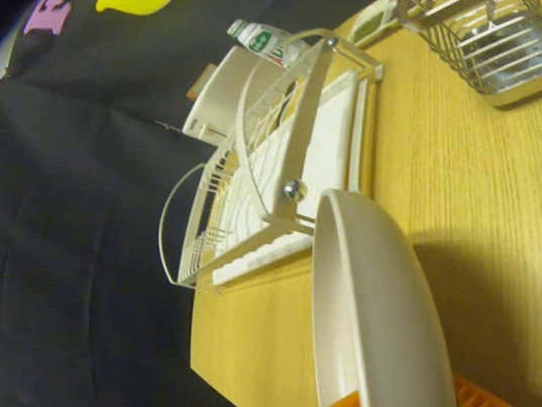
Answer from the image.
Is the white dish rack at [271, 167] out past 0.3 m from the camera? yes
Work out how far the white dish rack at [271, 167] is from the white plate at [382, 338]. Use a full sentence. The segment joining the white dish rack at [271, 167] and the white plate at [382, 338] has a length of 42.2 cm.
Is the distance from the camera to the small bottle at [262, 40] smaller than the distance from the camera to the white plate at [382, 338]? no
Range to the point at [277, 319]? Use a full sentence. The camera is separated from the point at [277, 319] by 33.6 cm.
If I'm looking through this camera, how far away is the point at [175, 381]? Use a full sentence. Measured from the camera, the point at [175, 381] is 89.5 cm away.
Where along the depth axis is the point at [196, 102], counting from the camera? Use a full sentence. From where the picture was taken, the point at [196, 102] is about 54.9 cm away.
